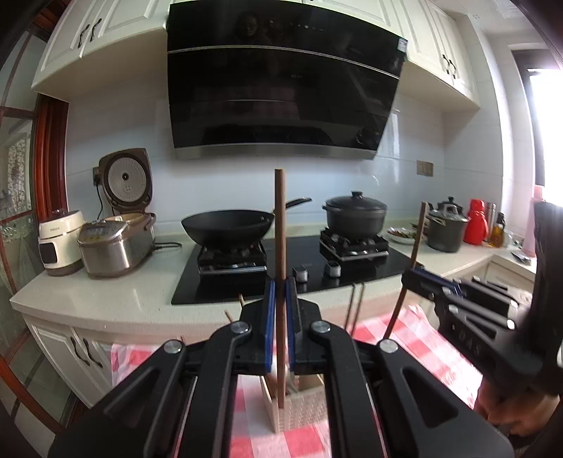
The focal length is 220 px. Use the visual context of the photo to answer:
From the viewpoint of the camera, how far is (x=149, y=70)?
2.201 ft

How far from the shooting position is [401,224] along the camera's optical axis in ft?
3.73

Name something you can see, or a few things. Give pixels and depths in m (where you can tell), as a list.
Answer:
- grey pot (445, 226): 0.728 m
- black wok (229, 226)
- white slotted utensil basket (299, 405): 0.225 m
- lidded pot (355, 215): 0.694 m
- dark wooden chopstick (280, 247)
- red flask (475, 222)

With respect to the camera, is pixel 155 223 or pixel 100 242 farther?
pixel 155 223

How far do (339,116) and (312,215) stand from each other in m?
0.49

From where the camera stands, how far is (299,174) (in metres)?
1.00

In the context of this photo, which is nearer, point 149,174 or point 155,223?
point 149,174

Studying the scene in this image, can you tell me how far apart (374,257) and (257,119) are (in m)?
0.68

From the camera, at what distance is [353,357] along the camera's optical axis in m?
0.06

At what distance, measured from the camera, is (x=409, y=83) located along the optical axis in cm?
80.9

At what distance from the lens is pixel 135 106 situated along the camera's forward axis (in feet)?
2.38

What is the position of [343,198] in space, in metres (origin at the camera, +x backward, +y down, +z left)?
(-0.772, -0.122, -0.231)

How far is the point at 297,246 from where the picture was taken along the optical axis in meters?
0.88

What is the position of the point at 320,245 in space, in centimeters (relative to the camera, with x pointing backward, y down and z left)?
(-88.3, 5.5, -16.5)

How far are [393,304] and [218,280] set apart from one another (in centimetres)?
52.1

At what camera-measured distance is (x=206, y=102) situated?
645mm

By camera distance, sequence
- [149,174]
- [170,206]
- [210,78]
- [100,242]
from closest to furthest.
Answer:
[100,242] → [210,78] → [149,174] → [170,206]

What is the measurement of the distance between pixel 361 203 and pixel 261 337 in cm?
72.7
